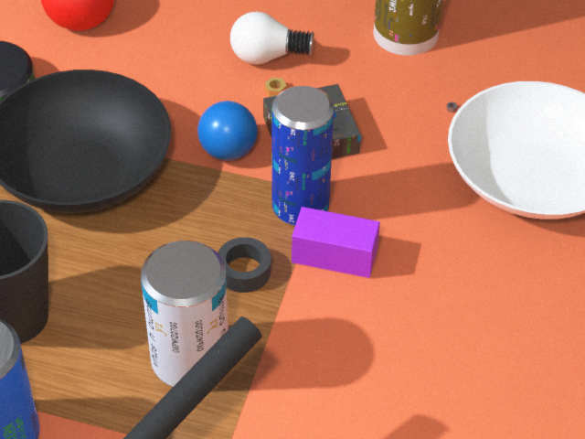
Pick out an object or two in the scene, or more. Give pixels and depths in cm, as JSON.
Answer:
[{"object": "bulb", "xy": [267, 38], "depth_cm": 134.4}, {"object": "bowl", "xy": [524, 148], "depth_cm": 130.1}]

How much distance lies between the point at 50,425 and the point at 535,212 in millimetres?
460

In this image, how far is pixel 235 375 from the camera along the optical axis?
1129mm

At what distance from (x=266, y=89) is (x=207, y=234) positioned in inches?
7.62

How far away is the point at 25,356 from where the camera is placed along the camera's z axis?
3.739 ft

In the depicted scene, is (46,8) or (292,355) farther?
(46,8)

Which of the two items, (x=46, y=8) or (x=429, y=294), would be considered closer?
(x=429, y=294)

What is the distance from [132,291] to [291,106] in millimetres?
215

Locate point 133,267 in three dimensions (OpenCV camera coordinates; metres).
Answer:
(-0.142, 0.043, 1.204)

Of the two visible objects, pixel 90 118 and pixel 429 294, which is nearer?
pixel 429 294

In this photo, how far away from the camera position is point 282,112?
1145 millimetres

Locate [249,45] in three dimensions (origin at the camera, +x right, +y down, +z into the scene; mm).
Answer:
(-43, -174, 1344)

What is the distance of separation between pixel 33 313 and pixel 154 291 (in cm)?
14.4

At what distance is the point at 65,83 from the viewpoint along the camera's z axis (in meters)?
1.30

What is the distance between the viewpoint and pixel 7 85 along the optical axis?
130.5cm

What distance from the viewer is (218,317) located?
1.06 m

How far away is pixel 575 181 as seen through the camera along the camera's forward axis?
1.27 meters

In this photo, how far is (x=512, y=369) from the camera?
3.731ft
